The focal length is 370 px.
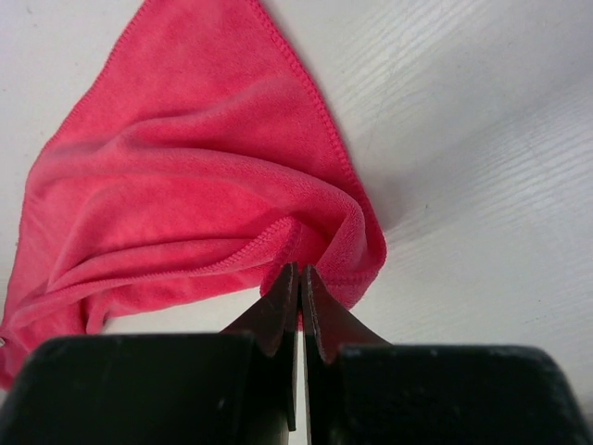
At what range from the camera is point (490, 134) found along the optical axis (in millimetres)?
179

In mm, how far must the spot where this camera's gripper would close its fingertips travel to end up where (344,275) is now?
53

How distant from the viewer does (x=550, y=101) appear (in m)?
0.165

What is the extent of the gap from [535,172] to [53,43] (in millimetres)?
310

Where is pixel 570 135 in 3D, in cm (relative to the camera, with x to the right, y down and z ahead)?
(12.4, -4.3, 16.8)

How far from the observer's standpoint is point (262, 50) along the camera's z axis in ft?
0.654

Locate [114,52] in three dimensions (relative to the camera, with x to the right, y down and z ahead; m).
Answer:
(-0.121, -0.112, 0.229)

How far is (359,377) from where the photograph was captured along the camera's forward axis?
32 mm

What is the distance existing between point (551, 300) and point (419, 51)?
0.152 metres

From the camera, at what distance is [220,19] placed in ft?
0.655

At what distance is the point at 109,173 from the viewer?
0.267m

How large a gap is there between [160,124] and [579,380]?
0.300 m

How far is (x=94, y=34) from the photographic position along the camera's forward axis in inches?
9.15

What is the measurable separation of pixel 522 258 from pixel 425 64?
115mm

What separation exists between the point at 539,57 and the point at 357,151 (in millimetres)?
93

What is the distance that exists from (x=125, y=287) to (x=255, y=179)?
0.169 metres

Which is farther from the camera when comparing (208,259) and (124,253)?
(124,253)

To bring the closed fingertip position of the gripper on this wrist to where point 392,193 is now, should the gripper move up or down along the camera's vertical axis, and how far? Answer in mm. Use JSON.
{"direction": "up", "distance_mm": 38}

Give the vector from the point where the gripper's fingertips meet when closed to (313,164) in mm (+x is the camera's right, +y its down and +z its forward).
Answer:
(7, -56, 68)

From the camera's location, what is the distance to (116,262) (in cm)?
29.7

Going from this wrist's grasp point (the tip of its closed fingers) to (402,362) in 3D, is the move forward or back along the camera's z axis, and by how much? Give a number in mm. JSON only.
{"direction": "back", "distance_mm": 117}

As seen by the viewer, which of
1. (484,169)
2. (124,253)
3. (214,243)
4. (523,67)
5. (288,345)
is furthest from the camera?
(124,253)

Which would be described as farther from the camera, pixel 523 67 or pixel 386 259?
pixel 386 259

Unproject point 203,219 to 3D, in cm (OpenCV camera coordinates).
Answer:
(-7.2, -0.7, 26.2)

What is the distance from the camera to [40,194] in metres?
0.304

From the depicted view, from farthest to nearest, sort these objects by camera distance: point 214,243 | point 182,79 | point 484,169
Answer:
point 214,243
point 182,79
point 484,169

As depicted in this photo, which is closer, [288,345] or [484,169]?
[288,345]
